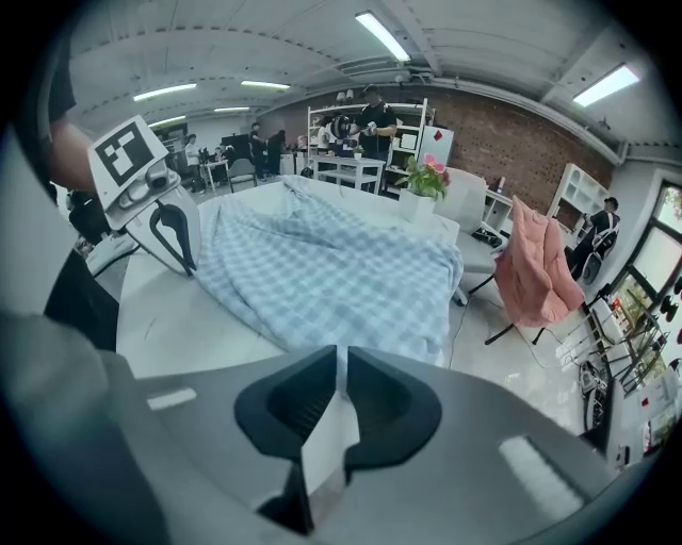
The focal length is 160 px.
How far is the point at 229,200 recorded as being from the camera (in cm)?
43.5

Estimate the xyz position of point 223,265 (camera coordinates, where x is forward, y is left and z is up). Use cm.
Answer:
(20.0, 17.6, 0.2)

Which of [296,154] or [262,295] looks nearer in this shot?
[262,295]

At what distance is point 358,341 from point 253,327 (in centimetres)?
10.2

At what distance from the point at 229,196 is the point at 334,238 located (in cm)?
48.9

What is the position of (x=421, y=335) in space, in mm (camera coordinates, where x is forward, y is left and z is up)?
(142, -75, -68)

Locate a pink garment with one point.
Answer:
(533, 266)

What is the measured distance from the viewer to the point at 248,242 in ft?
0.822

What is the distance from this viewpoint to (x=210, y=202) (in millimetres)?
429

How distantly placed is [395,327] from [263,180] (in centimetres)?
538.9

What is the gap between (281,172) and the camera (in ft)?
15.140

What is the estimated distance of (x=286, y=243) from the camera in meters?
0.243

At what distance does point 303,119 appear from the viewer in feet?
12.677

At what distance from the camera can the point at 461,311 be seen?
3.476 ft

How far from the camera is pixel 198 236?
10.27 inches

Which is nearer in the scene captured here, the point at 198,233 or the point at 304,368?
the point at 304,368

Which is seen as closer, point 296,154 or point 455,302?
point 455,302

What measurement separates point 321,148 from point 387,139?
219.2 centimetres
